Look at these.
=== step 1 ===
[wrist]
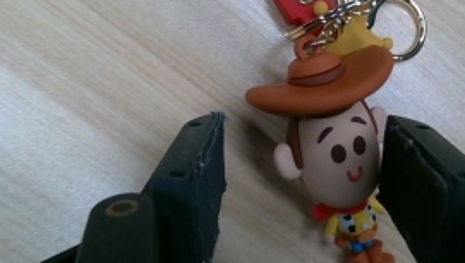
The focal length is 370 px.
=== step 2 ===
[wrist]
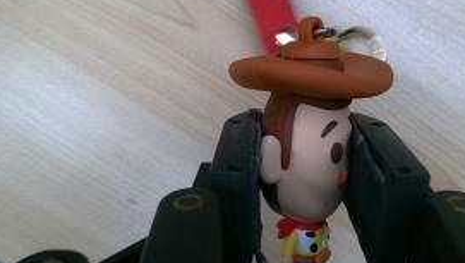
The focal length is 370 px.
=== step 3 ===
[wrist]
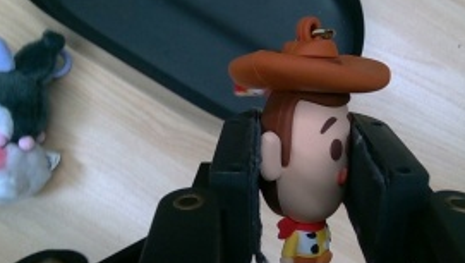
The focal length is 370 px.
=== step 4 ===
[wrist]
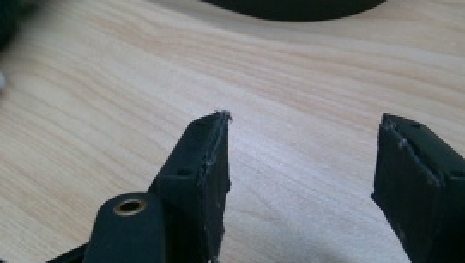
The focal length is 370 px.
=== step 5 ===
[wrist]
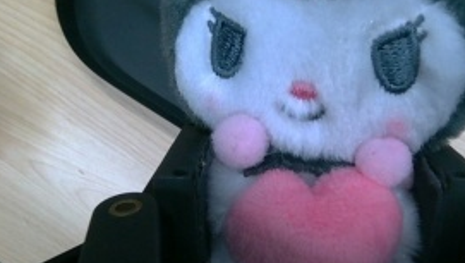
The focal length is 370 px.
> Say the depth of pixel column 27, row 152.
32.6 centimetres
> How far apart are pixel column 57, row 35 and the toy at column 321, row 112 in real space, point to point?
30.8 centimetres
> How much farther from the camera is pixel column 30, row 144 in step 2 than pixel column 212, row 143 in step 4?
8.3 centimetres
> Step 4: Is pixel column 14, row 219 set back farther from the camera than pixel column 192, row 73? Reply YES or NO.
NO
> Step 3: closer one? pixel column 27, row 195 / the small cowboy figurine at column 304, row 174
the small cowboy figurine at column 304, row 174
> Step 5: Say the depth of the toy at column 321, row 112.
7.3 centimetres
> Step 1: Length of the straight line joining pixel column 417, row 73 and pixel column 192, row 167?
9.1 centimetres
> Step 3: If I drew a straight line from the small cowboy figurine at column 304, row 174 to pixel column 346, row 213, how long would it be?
22.7 centimetres
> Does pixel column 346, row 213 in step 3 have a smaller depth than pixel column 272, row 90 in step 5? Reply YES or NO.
NO
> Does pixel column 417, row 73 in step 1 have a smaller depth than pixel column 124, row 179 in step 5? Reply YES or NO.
YES
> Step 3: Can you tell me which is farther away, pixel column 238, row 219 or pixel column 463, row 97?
pixel column 463, row 97
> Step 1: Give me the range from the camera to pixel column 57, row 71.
11.3 centimetres
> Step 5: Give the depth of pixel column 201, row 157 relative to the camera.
8.4 centimetres
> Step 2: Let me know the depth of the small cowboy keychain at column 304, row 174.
9.3 centimetres
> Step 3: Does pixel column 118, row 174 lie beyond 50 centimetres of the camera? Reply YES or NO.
NO
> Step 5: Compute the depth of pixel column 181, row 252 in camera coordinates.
8.0 centimetres
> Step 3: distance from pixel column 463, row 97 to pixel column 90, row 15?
31.8 centimetres
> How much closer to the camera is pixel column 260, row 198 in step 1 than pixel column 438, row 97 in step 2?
3.6 centimetres
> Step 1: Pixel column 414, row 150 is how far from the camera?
7.9 centimetres
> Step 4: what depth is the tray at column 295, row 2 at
18.7 centimetres
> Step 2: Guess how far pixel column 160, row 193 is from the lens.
16.7 centimetres
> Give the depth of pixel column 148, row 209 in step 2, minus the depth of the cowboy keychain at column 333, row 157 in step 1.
8.2 centimetres
